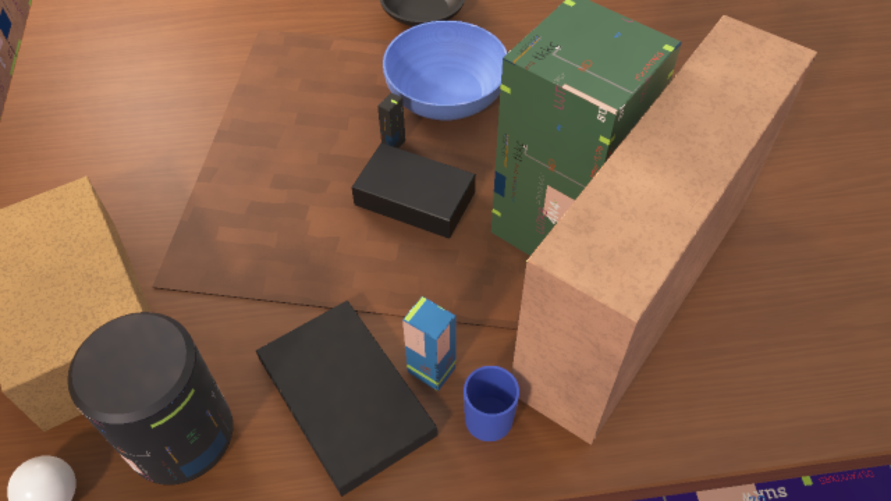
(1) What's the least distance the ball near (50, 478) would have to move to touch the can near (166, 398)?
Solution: ~0.03 m.
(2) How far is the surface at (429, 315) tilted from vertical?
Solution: ~90 degrees.
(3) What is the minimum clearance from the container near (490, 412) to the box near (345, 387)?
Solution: ~0.02 m.
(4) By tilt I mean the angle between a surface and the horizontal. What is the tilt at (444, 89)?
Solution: ~0 degrees.
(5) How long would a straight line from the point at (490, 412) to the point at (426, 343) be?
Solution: ~0.08 m.
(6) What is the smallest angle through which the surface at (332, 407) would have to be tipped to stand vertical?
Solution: ~90 degrees.
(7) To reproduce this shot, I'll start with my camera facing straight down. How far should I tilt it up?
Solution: ~35 degrees.
